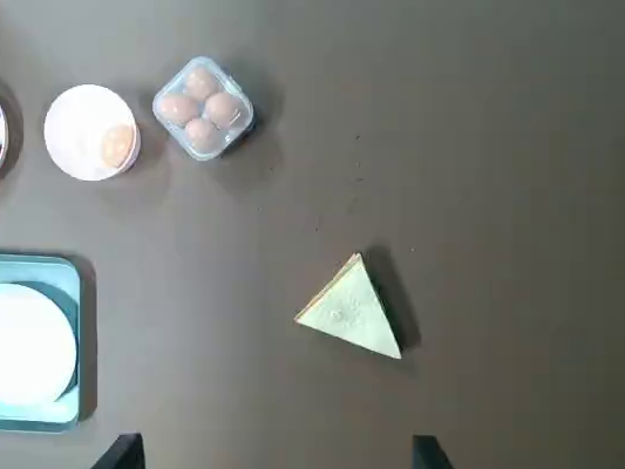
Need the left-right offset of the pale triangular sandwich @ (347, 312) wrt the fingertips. Right: 5.9 cm
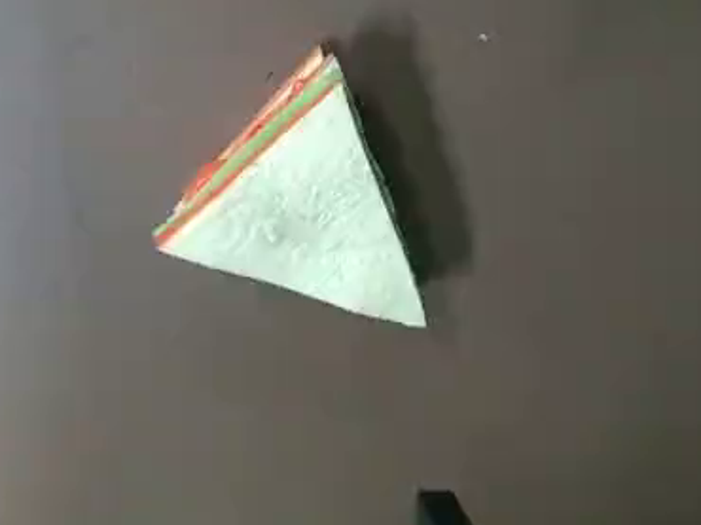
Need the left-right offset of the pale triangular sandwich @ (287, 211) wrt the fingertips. Right: 2.7 cm
